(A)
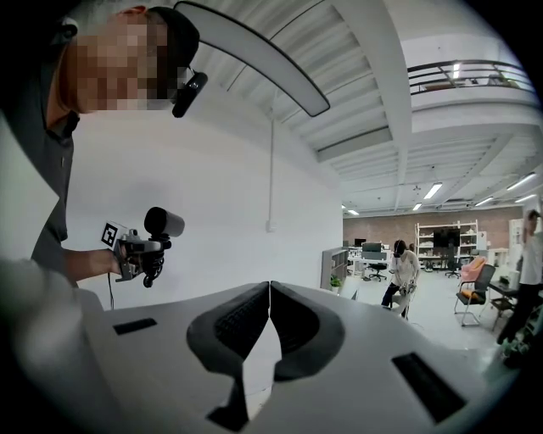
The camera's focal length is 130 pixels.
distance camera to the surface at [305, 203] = 1.4 m
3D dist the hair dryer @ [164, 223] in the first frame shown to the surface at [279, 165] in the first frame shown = 1.1 m
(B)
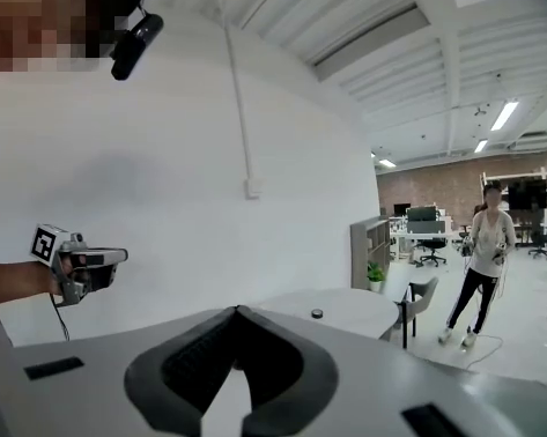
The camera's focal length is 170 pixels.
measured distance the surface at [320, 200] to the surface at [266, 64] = 1.0 m
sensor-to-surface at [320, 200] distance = 1.2 m
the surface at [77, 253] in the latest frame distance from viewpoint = 0.2 m
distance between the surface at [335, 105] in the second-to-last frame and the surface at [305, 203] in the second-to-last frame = 1.1 m
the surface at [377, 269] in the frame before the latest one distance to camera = 3.0 m
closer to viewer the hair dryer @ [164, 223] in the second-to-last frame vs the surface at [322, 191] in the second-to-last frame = the hair dryer @ [164, 223] in the second-to-last frame
